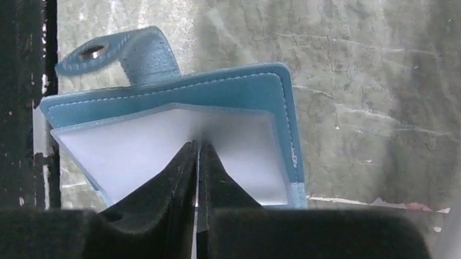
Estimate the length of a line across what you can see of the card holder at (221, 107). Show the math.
Real span ≈ 10.4 cm
Opposite edges: (44, 115), (295, 118)
Apparent span = √((295 - 44)² + (118 - 115)²) = 251 px
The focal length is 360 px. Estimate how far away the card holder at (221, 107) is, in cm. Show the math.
Distance from the camera = focal length × real span / apparent span = 360 × 10.4 / 251 = 14.9 cm
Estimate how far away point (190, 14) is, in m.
0.177
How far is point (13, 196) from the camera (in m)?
0.219
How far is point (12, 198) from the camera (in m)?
0.219
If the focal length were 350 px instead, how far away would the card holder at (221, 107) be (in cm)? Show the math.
Distance from the camera = focal length × real span / apparent span = 350 × 10.4 / 251 = 14.5 cm
